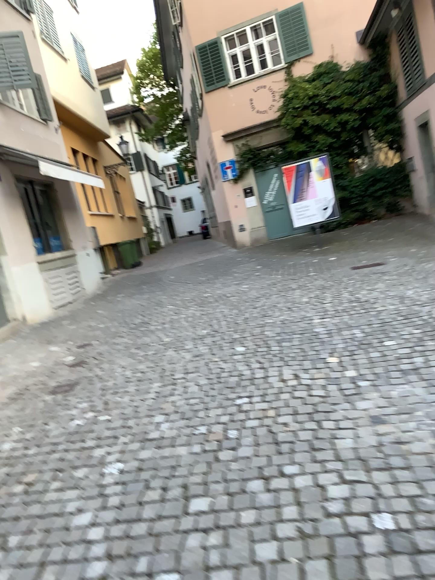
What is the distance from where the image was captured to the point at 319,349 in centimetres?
412

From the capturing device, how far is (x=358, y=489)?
2.16 m

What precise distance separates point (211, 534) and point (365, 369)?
1897 mm

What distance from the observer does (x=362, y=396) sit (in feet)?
10.1

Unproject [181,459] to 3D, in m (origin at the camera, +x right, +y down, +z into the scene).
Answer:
(-0.20, 0.99, 2.70)

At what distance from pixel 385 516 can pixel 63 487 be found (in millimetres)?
1697

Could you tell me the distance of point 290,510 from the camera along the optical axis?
210 cm

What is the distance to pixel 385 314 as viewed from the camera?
15.4 feet

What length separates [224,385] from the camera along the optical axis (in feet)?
12.1

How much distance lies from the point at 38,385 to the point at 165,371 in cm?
121

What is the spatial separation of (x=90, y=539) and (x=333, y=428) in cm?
139

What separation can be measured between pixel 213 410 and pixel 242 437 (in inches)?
19.2

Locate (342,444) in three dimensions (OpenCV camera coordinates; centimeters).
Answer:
(67, 85, 256)

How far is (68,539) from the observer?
7.19 feet

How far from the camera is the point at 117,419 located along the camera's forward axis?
340 cm

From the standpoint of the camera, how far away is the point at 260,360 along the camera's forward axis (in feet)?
13.5

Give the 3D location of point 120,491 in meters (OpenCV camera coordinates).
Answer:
(-0.50, 1.08, 2.50)
